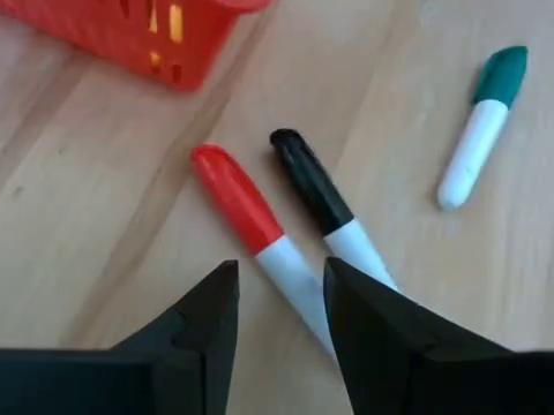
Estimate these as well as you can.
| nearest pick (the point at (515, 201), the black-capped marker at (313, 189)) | black-capped marker at (313, 189) |
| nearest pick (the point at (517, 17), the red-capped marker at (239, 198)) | red-capped marker at (239, 198) |
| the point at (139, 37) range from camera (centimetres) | 10.3 |
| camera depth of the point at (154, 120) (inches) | 4.9 |
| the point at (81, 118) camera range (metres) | 0.117 |
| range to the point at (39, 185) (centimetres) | 10.8 |
